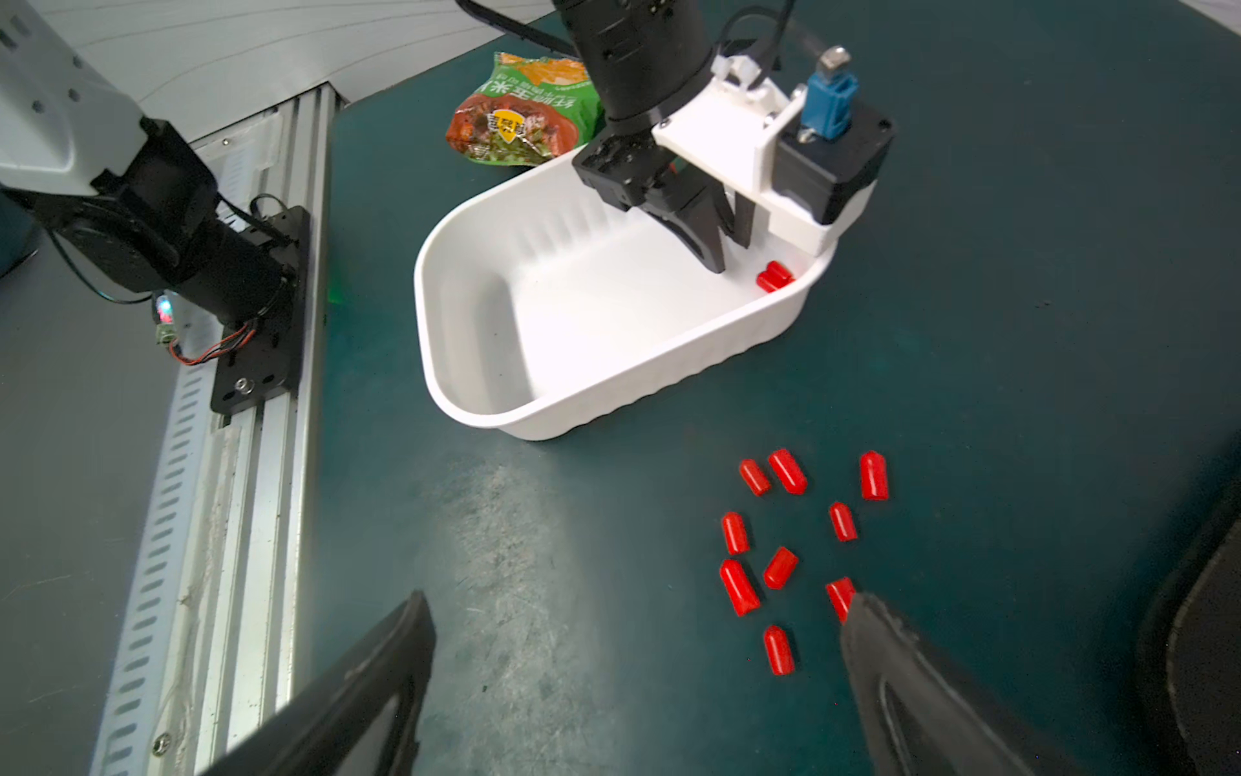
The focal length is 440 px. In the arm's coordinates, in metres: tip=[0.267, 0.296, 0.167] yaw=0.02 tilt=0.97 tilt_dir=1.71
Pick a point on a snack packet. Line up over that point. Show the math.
Snack packet: at (527, 117)
Going straight down, the gripper lands at: (682, 630)
Gap right in the image: about -0.110 m
Gap up in the image: about 0.353 m
Image right, in the arm's axes = (cos(yaw), sin(yaw)) = (cos(0.02), sin(0.02)) = (1.000, 0.020)
Image up, in the arm's axes = (-sin(yaw), cos(yaw)) = (-0.020, 1.000)
Move = gap right * image right + gap up * image up = -0.110 * (1.000, 0.020) + 0.353 * (-0.020, 1.000) = (-0.117, 0.351) m
Target = tip + move = (0.267, 0.296) + (-0.117, 0.351) = (0.150, 0.647) m
Distance to move = sqrt((-0.117)^2 + 0.351^2) = 0.370 m
Lined up to begin with (within 0.02 m)? 0.370 >= 0.02, so no
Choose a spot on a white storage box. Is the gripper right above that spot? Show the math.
White storage box: at (571, 308)
Going straight down, the gripper lands at: (682, 630)
Gap right in the image: about -0.077 m
Gap up in the image: about 0.205 m
Image right, in the arm's axes = (cos(yaw), sin(yaw)) = (cos(0.02), sin(0.02)) = (1.000, 0.020)
Image up, in the arm's axes = (-sin(yaw), cos(yaw)) = (-0.020, 1.000)
Move = gap right * image right + gap up * image up = -0.077 * (1.000, 0.020) + 0.205 * (-0.020, 1.000) = (-0.081, 0.203) m
Target = tip + move = (0.267, 0.296) + (-0.081, 0.203) = (0.186, 0.499) m
Distance to move = sqrt((-0.081)^2 + 0.203^2) = 0.219 m
Lined up (within 0.02 m)? 0.219 >= 0.02, so no
